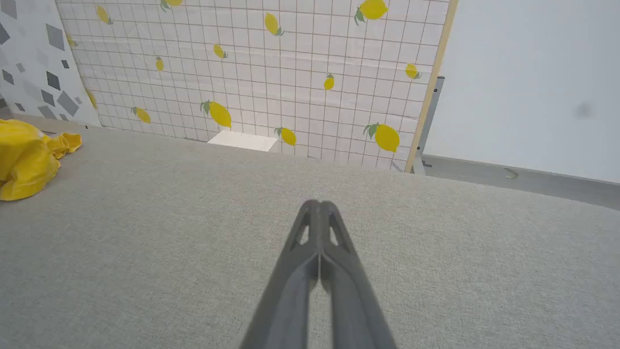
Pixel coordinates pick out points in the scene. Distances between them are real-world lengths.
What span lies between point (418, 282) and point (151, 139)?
476mm

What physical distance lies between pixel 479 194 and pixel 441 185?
5.1 cm

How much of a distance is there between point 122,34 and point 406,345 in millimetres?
1183

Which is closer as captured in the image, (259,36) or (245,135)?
(259,36)

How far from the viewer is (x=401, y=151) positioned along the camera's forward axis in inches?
36.69

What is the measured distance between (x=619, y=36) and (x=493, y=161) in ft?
1.649

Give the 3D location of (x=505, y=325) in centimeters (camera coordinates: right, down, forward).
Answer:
(16.5, 12.8, 22.9)

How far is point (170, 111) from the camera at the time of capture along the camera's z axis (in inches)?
41.74

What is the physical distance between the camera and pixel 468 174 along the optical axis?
111.7 centimetres

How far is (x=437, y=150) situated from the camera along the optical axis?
1.097 metres

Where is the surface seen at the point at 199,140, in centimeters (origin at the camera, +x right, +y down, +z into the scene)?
(-43.0, -13.3, 110.0)

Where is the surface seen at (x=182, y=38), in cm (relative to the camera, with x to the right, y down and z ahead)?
(-41.0, -43.7, 90.2)

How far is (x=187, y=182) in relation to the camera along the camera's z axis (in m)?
0.375

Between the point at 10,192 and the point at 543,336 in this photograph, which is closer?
the point at 543,336

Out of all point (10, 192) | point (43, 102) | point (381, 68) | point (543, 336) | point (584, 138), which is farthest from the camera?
point (43, 102)

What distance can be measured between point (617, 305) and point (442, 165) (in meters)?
0.916

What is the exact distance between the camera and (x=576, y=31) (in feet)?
2.651

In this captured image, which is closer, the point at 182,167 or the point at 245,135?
the point at 182,167

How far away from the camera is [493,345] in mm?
214

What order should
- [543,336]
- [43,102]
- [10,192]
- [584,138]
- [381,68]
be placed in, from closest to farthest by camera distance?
[543,336]
[10,192]
[381,68]
[584,138]
[43,102]

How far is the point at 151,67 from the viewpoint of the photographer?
0.980 m

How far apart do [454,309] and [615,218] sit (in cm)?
34.0

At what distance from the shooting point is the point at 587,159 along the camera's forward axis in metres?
0.984
